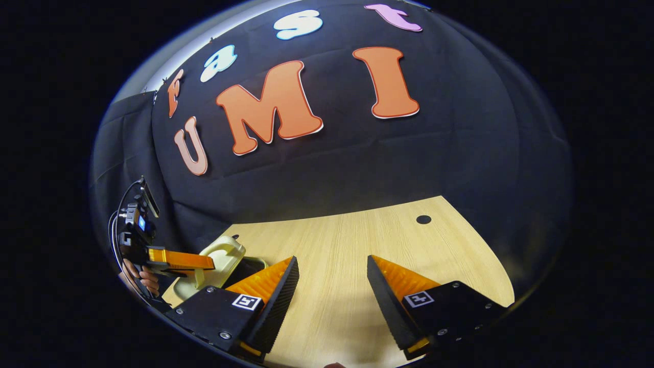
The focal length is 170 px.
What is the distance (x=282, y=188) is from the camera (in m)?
0.63

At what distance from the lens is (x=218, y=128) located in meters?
0.50

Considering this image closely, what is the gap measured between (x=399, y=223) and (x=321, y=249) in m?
0.28

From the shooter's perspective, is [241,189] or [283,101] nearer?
[283,101]

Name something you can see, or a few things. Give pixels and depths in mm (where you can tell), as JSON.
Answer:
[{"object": "suitcase", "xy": [220, 254]}, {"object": "table", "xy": [357, 239], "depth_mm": 505}]

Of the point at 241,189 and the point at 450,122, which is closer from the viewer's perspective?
the point at 450,122

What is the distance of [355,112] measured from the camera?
0.43m

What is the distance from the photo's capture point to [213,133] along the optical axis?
20.35 inches

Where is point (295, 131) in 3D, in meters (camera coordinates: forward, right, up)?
(0.486, -0.095, 0.247)

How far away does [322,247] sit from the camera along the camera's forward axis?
518 mm

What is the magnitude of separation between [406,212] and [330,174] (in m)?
0.32

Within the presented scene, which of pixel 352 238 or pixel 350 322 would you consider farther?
pixel 352 238

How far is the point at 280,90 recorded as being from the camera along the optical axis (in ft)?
1.33

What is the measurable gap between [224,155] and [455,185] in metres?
0.93

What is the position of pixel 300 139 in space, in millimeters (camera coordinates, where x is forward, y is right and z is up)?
(503, -81, 219)

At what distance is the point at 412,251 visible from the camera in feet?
1.28

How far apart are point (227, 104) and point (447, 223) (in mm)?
897

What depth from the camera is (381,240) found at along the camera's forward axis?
0.47 meters
